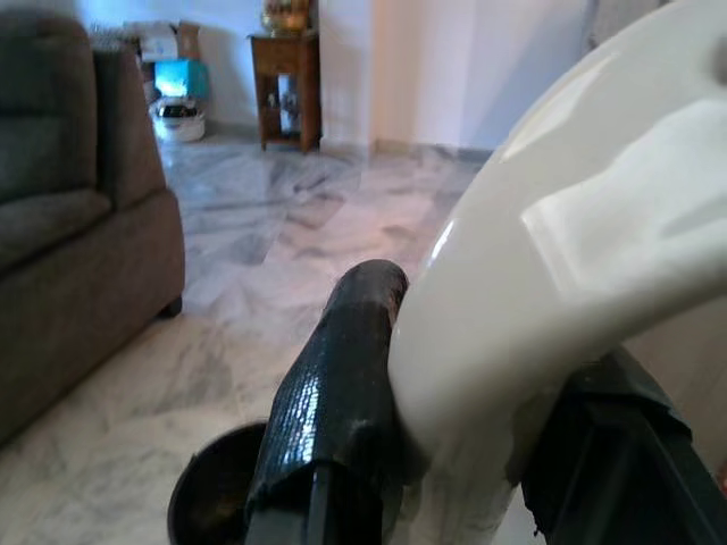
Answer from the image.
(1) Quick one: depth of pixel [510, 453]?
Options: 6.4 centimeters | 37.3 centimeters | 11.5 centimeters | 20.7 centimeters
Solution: 6.4 centimeters
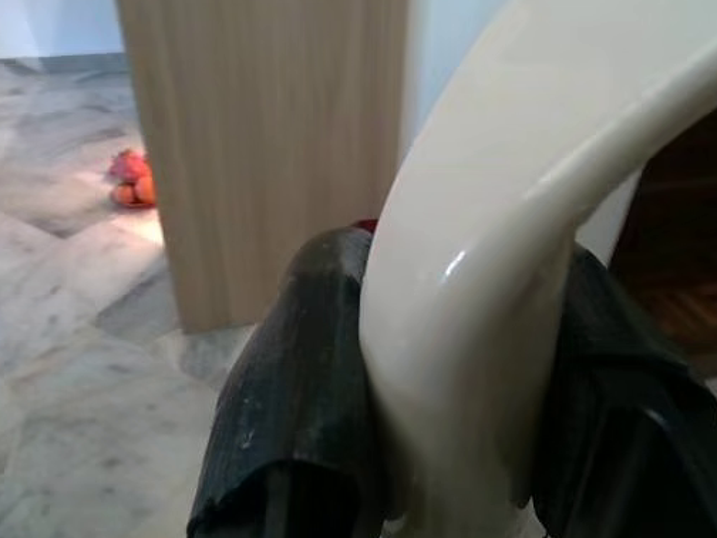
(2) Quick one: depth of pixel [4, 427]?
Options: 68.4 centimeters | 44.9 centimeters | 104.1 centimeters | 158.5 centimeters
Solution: 104.1 centimeters
